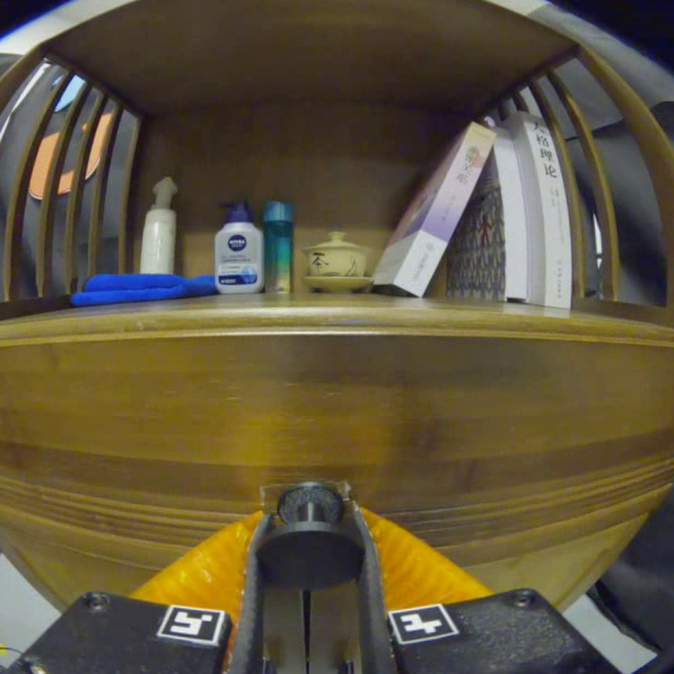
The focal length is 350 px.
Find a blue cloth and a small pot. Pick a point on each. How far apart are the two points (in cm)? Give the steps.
Blue cloth: at (113, 288), depth ≈ 31.7 cm
Small pot: at (333, 258), depth ≈ 37.9 cm
Gap in the image plane ≈ 23.7 cm
Depth gap = 37.9 - 31.7 = 6.2 cm
Distance = √(gap in the image plane² + depth gap²) = √(23.7² + 6.2²) = 24.5 cm
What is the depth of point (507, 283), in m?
0.304
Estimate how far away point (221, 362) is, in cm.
13.2
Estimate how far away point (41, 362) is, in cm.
13.0
